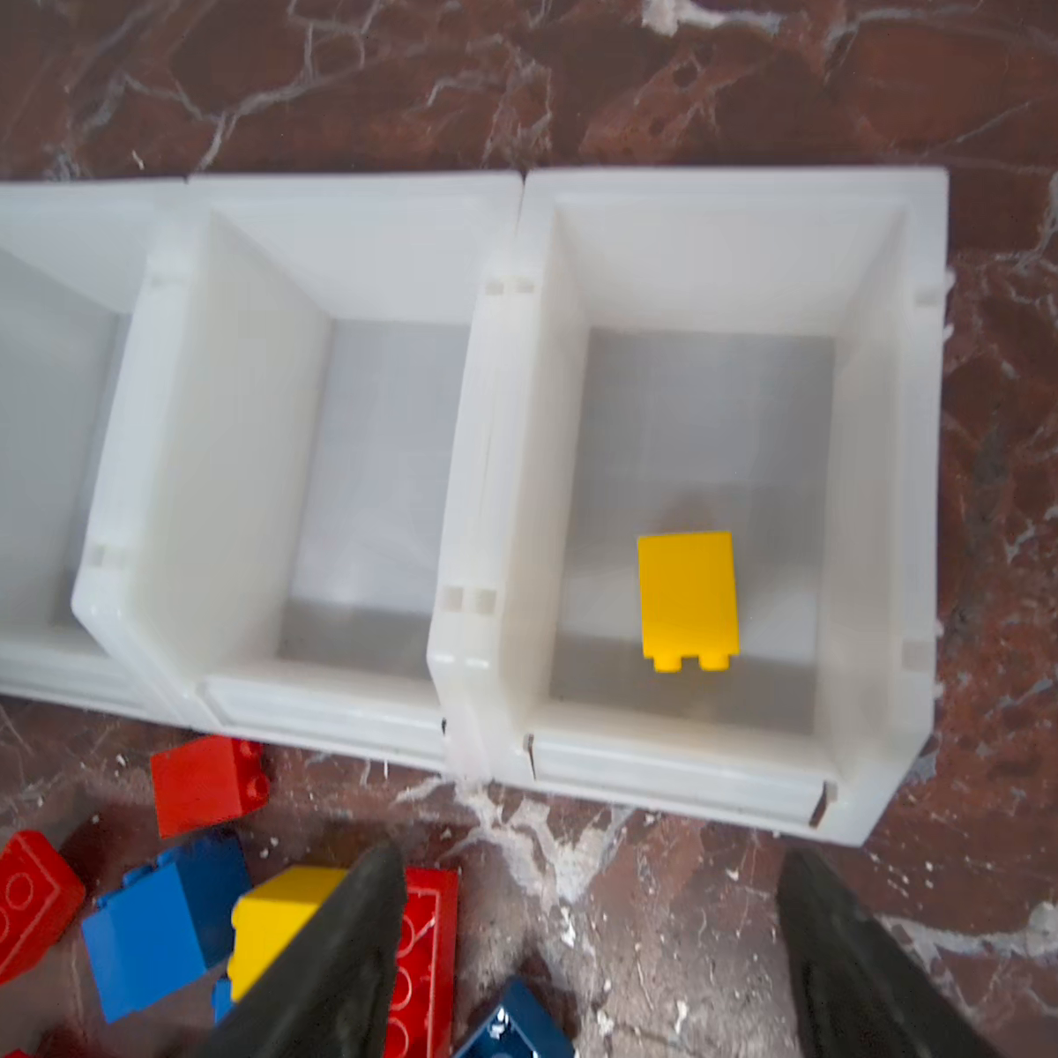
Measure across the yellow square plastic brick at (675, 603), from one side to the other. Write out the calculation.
Actual size ≈ 3.1 cm
Edges: (641, 605), (735, 600)
Apparent size = √((735 - 641)² + (605 - 600)²) = 94 px
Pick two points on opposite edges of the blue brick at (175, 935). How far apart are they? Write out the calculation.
Actual size ≈ 4.5 cm
Edges: (139, 868), (198, 978)
Apparent size = √((198 - 139)² + (978 - 868)²) = 125 px
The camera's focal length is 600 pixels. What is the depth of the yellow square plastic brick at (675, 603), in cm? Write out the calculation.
Depth = focal length · actual size / apparent size = 600 · 3.1 / 94 = 19.8 cm
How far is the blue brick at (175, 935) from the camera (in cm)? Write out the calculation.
Depth = focal length · actual size / apparent size = 600 · 4.5 / 125 = 21.6 cm
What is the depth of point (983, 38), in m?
0.249
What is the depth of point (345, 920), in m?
0.076
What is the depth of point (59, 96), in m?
0.334
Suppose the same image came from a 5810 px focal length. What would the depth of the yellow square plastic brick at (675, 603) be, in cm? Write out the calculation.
Depth = focal length · actual size / apparent size = 5810 · 3.1 / 94 = 191.6 cm
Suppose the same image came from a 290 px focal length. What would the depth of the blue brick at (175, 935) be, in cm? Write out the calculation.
Depth = focal length · actual size / apparent size = 290 · 4.5 / 125 = 10.4 cm
